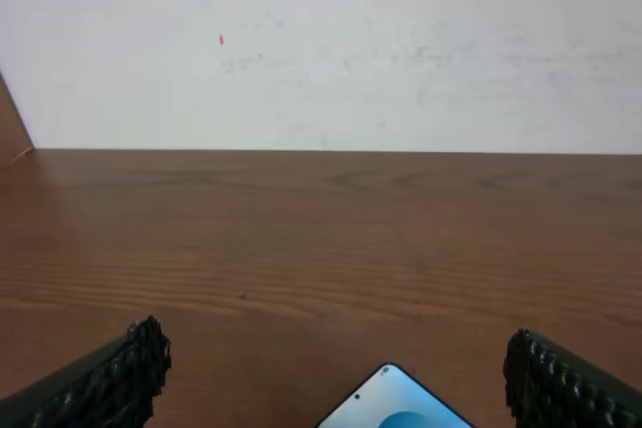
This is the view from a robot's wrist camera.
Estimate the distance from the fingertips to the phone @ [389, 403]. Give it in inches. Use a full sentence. Measured at the fingertips, my distance to the phone @ [389, 403] is 7.0 inches.
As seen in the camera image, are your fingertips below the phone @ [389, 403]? No.
